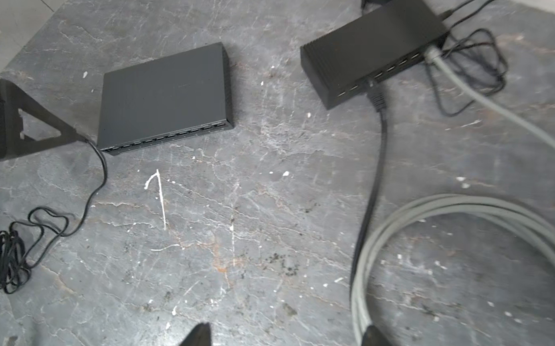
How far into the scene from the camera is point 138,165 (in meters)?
0.33

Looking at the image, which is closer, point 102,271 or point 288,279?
point 288,279

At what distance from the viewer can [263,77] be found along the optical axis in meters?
0.34

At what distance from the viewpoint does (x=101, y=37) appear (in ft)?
1.39

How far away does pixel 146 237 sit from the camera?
30.1cm

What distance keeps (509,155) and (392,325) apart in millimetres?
186

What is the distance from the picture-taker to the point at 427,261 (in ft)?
0.77

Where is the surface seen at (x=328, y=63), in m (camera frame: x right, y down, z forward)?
(0.054, -0.107, 0.286)

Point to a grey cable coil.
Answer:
[535,223]

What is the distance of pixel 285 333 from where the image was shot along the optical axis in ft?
0.79

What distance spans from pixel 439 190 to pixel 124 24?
0.47 meters

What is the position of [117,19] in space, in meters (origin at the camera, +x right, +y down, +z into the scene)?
(-0.242, -0.219, 0.428)

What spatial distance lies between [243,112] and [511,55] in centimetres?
29.5

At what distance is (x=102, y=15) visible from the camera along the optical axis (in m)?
0.44

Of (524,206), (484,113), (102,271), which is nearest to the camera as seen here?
(524,206)

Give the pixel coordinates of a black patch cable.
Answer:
[381,160]

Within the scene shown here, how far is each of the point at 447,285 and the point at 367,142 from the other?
144 millimetres

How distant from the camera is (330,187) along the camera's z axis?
0.27 m
